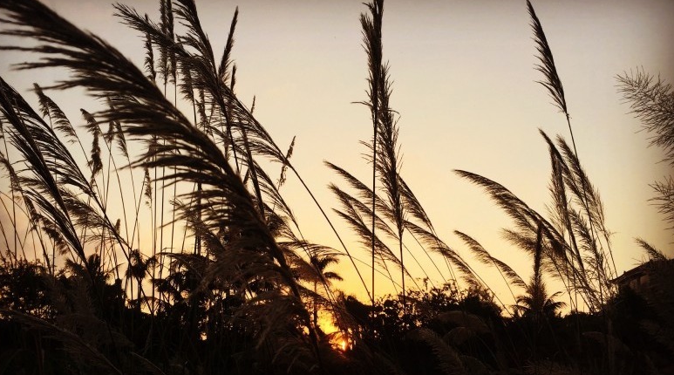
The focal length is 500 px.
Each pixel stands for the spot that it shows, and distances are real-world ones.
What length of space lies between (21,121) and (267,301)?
1.34 m

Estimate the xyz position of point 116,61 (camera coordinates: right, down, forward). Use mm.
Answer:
(-568, -324, 1291)

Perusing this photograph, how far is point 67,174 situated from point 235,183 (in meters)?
1.89

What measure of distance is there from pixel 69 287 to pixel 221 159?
382 centimetres

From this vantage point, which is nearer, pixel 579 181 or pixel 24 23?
pixel 24 23

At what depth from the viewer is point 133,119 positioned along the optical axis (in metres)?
1.34

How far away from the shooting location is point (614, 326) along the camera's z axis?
123 inches

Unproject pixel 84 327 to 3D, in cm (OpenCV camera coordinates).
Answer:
(-129, 71, 256)

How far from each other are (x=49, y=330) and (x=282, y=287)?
103cm

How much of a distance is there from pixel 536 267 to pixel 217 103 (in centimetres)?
195

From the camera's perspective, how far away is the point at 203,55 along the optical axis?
2.43 m

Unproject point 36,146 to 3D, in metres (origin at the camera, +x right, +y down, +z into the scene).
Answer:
(-1.30, -0.17, 2.16)

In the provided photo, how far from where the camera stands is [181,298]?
383 cm

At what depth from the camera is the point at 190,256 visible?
3.21 metres

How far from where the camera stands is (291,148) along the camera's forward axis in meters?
4.81

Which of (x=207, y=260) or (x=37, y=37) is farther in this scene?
(x=207, y=260)

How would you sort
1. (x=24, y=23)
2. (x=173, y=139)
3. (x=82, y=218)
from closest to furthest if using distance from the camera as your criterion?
(x=24, y=23)
(x=173, y=139)
(x=82, y=218)

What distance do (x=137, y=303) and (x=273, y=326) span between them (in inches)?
80.5

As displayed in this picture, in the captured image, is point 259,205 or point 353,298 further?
point 353,298

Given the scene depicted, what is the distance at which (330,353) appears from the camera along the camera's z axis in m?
2.96

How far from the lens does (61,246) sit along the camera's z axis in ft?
12.4

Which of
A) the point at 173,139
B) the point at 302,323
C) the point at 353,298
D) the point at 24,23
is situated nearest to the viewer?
the point at 24,23

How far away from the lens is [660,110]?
3.02 m
